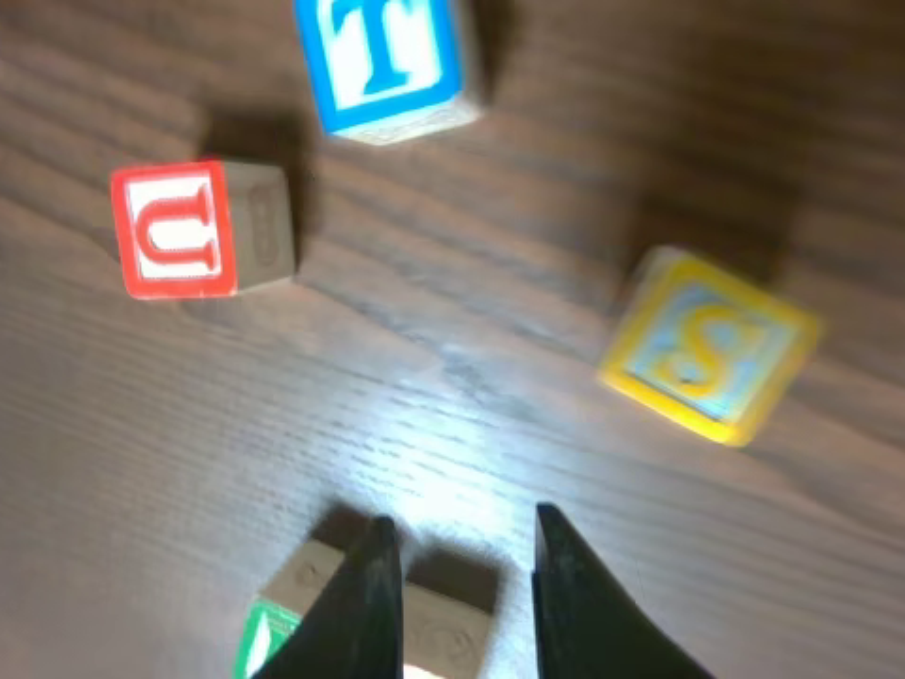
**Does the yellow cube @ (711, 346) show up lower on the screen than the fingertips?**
no

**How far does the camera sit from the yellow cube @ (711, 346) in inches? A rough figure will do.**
5

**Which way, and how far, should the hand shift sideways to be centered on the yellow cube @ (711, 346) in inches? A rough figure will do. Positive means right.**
+2

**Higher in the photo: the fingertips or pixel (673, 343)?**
pixel (673, 343)

